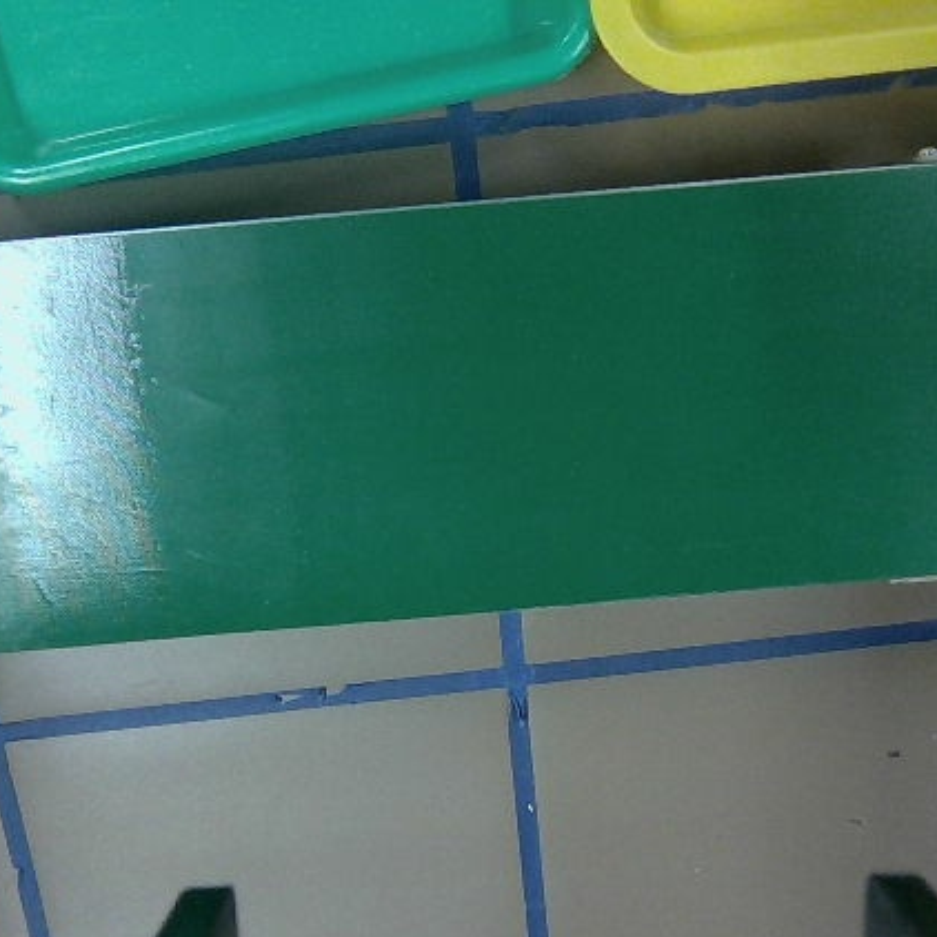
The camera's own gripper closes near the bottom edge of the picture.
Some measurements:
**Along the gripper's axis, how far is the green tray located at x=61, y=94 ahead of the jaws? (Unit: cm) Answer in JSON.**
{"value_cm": 26.8}

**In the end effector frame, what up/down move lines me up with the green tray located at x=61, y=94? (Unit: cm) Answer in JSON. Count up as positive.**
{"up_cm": 20.2}

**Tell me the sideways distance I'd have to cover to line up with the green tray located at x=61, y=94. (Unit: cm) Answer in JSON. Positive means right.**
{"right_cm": -17.3}

